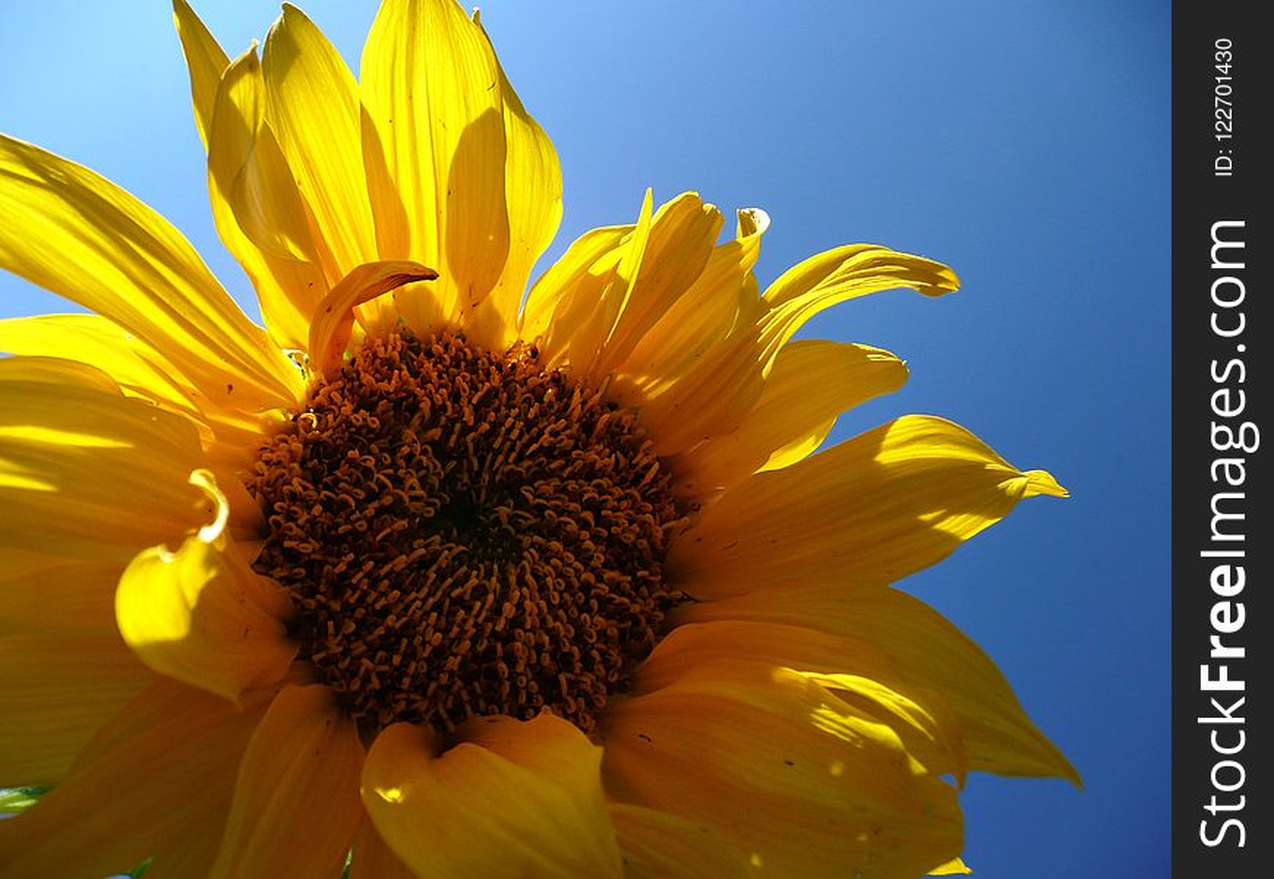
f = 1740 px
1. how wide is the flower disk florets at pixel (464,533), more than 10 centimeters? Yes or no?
No.
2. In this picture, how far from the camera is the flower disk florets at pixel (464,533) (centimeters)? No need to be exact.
~30 centimeters.
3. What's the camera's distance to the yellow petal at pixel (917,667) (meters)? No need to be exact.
~0.30 meters.
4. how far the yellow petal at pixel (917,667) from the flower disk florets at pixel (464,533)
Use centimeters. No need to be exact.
~8 centimeters.
